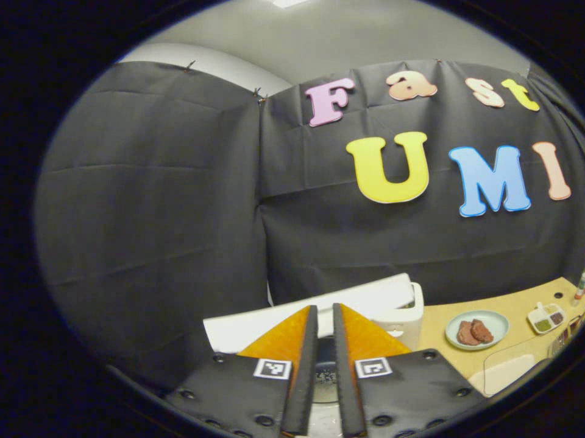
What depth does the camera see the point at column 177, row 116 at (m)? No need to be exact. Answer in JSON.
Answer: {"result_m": 0.70}
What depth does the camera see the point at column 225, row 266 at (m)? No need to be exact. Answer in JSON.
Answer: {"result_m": 0.84}
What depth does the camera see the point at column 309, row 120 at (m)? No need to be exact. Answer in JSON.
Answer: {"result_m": 0.89}
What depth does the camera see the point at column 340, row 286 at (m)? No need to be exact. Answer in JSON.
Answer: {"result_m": 0.80}
